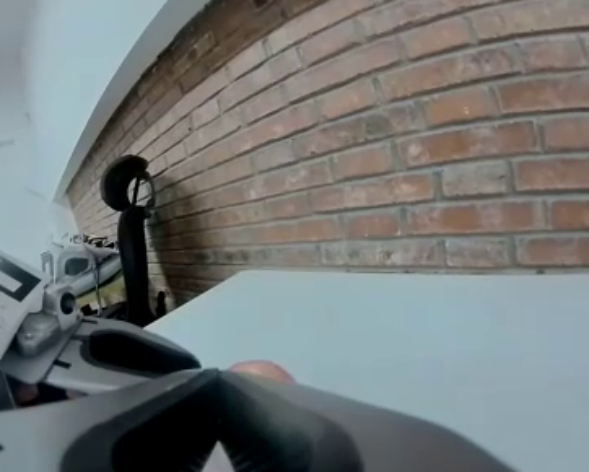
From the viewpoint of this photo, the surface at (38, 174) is 1388 mm away.
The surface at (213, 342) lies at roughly 355 mm from the camera.
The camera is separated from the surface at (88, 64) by 579 mm.
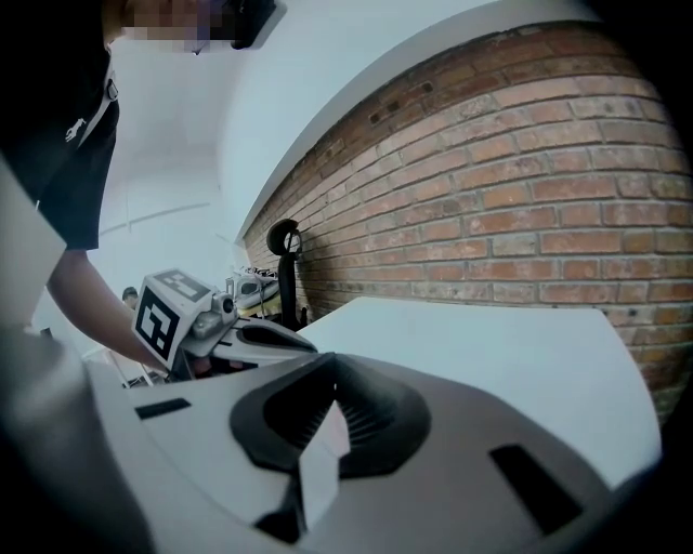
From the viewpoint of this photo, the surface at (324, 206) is 693 mm away.
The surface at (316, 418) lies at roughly 81 mm from the camera.
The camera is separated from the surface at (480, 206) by 307 mm.
